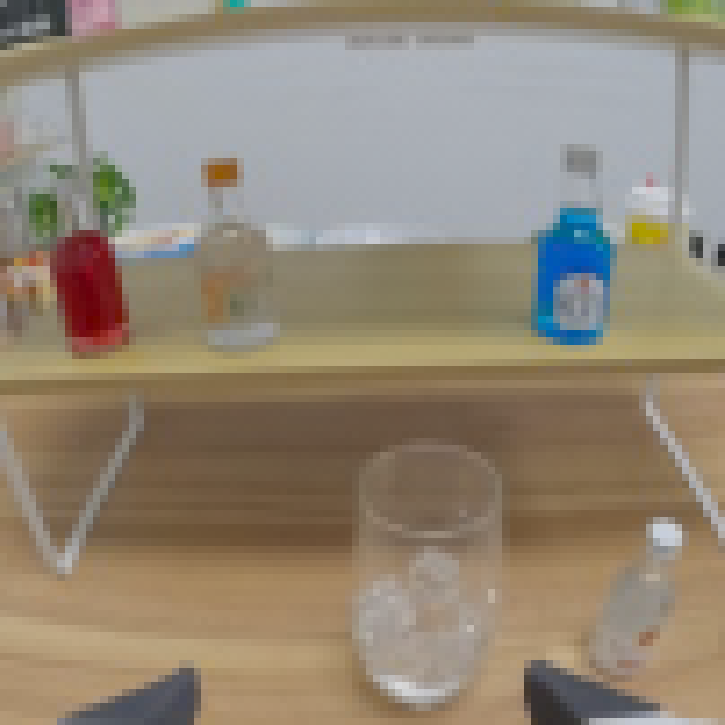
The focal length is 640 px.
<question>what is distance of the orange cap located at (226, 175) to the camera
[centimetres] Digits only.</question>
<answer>29.1</answer>
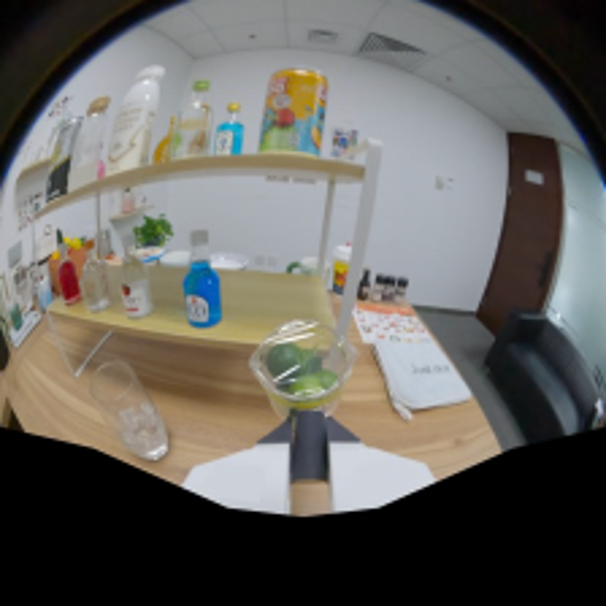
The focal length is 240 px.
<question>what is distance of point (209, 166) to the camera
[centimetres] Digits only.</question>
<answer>14.6</answer>
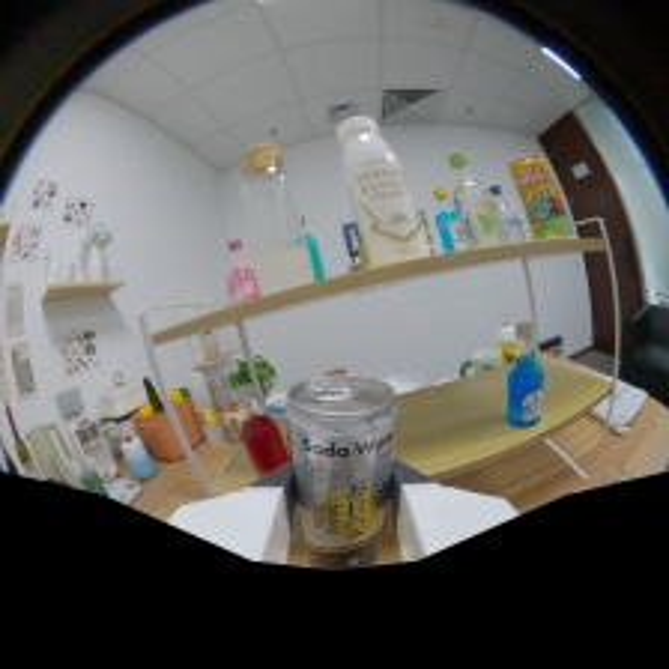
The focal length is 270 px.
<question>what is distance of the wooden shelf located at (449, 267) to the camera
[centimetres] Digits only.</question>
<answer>16.1</answer>
